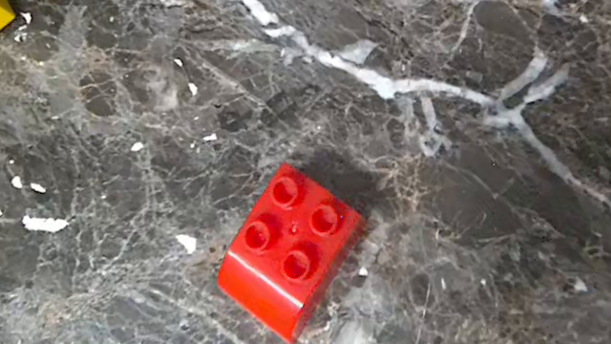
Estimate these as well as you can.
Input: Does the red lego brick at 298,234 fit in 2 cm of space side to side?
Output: No
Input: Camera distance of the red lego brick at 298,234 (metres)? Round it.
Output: Roughly 0.21 m
